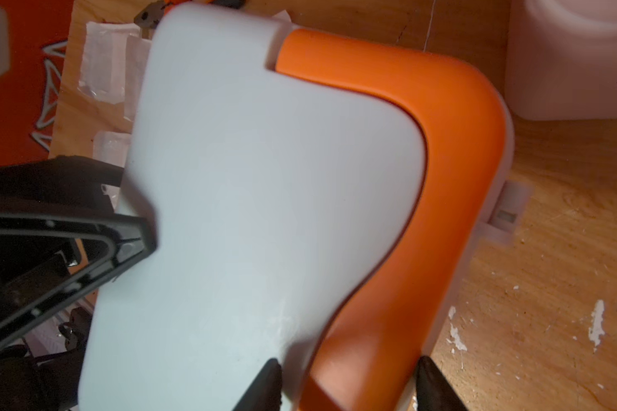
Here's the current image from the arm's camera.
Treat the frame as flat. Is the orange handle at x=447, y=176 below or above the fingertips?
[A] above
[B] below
A
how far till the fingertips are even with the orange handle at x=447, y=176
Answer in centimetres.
1.2 cm
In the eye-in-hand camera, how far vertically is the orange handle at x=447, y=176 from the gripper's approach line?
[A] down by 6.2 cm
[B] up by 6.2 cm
B
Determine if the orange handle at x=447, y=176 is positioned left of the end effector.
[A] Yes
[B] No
B
